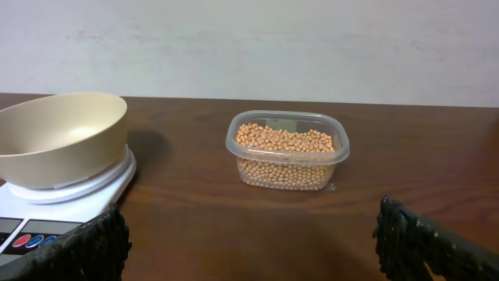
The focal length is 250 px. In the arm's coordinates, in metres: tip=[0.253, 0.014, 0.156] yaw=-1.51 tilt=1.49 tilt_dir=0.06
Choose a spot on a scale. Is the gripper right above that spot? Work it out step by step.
Scale: at (42, 213)
Going straight down, the gripper lands: below the image
Error right in the image ≈ -0.233 m
Error up in the image ≈ 0.139 m
Image right, in the arm's axes = (cos(yaw), sin(yaw)) = (cos(-1.51), sin(-1.51)) = (0.061, -0.998)
Image up, in the arm's axes = (-sin(yaw), cos(yaw)) = (0.998, 0.061)
Move = error right × image right + error up × image up = -0.233 × (0.061, -0.998) + 0.139 × (0.998, 0.061) = (0.125, 0.241) m
Target = tip + move = (0.253, 0.014) + (0.125, 0.241) = (0.378, 0.255) m
Distance to move = √(0.125² + 0.241²) = 0.271 m
Lined up (within 0.02 m)? 0.271 ≥ 0.02, so no
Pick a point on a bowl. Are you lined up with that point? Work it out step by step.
Bowl: at (63, 129)
Going straight down, the gripper lands: below the image
Error right in the image ≈ -0.275 m
Error up in the image ≈ 0.265 m
Image right, in the arm's axes = (cos(yaw), sin(yaw)) = (cos(-1.51), sin(-1.51)) = (0.061, -0.998)
Image up, in the arm's axes = (-sin(yaw), cos(yaw)) = (0.998, 0.061)
Move = error right × image right + error up × image up = -0.275 × (0.061, -0.998) + 0.265 × (0.998, 0.061) = (0.248, 0.291) m
Target = tip + move = (0.253, 0.014) + (0.248, 0.291) = (0.501, 0.305) m
Distance to move = √(0.248² + 0.291²) = 0.382 m
Lined up (within 0.02 m)? 0.382 ≥ 0.02, so no
